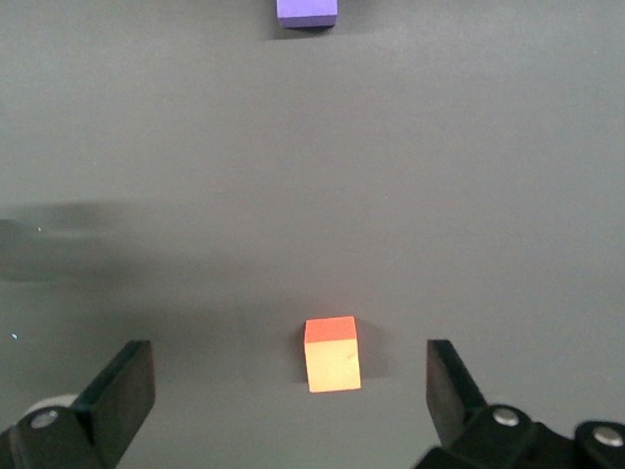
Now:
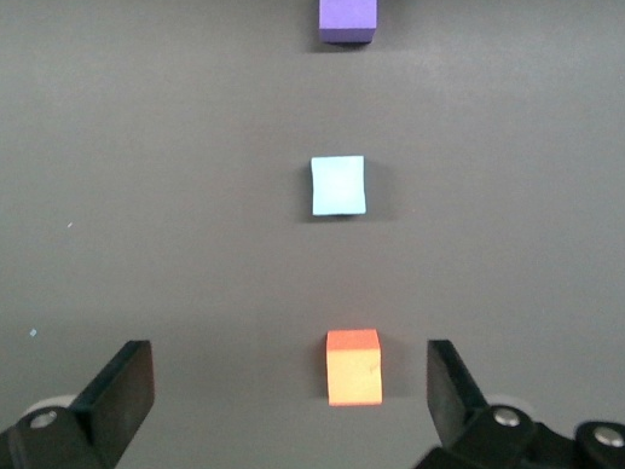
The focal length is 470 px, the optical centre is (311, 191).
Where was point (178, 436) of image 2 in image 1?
[166, 426]
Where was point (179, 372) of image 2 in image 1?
[162, 366]
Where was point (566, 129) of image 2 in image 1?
[538, 108]
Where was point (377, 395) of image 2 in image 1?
[356, 381]
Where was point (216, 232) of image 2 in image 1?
[188, 229]
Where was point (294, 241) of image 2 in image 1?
[267, 233]
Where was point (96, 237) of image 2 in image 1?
[66, 240]
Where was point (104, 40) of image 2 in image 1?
[54, 35]
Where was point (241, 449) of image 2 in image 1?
[228, 434]
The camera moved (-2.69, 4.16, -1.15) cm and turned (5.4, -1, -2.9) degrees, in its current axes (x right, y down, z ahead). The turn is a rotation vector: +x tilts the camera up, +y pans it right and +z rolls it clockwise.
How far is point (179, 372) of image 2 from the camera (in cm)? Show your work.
Match in image 1: (162, 366)
Lens distortion: small
Without the rotation = (162, 366) rotated by (-5.4, 1, 2.9) degrees = (155, 409)
Shift in y = 409 - 372 = 37 px
Pixels from centre = 409 - 191 = 218 px
Depth = (focal length * move down - pixels from centre * move ahead) / shift = (470 * 4.16 - 218 * (-1.15)) / 37 = (1955.2 - (-250.7)) / 37 = 2205.9 / 37 = 59.6 cm
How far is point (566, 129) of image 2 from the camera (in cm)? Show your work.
Match in image 1: (538, 108)
Lens distortion: small
Without the rotation = (538, 108) rotated by (-5.4, 1, 2.9) degrees = (548, 164)
Shift in y = 164 - 129 = 35 px
Pixels from centre = 164 - 191 = -27 px
Depth = (focal length * move down - pixels from centre * move ahead) / shift = (470 * 4.16 - (-27) * (-1.15)) / 35 = (1955.2 - 31.05) / 35 = 1924.15 / 35 = 55.0 cm
